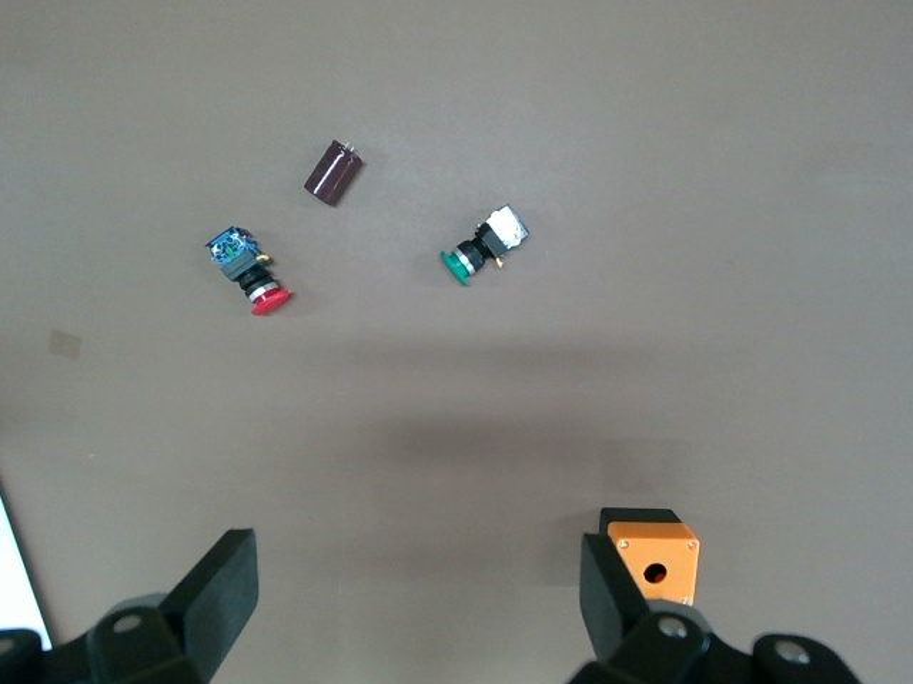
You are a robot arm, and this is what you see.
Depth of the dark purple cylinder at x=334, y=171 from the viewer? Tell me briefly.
Looks like 49.1 cm.
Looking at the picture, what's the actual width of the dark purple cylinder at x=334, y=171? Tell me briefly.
Something like 3.0 cm.
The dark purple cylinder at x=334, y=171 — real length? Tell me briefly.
Around 5.3 cm, longest side.
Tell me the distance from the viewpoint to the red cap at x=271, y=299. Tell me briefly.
The depth is 50.8 cm.
